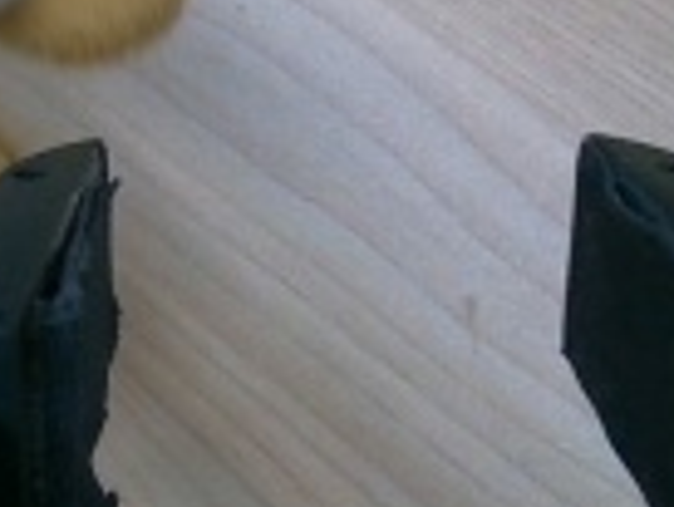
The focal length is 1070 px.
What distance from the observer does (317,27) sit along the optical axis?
0.208m

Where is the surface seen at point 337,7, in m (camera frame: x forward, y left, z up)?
(0.210, 0.000, 0.049)

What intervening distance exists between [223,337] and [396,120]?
52 millimetres

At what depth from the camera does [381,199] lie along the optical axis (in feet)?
0.637

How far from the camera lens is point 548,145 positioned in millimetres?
198

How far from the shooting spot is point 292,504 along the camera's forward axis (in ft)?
0.570

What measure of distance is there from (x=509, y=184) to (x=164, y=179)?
0.206ft

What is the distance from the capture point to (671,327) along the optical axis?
0.083m

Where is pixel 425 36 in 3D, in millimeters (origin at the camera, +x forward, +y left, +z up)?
(207, -17, 42)

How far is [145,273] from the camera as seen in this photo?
189mm

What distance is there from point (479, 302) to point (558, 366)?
0.054ft

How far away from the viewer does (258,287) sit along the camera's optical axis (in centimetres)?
18.8

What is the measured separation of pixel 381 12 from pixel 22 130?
0.074 metres

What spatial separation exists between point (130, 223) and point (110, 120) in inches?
0.88

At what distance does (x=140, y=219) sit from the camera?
19.2 cm

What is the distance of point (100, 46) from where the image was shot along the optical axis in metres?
0.134

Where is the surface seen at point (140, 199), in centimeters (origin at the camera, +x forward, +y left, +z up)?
(19.4, 3.6, 1.0)

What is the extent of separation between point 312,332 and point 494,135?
5.1cm
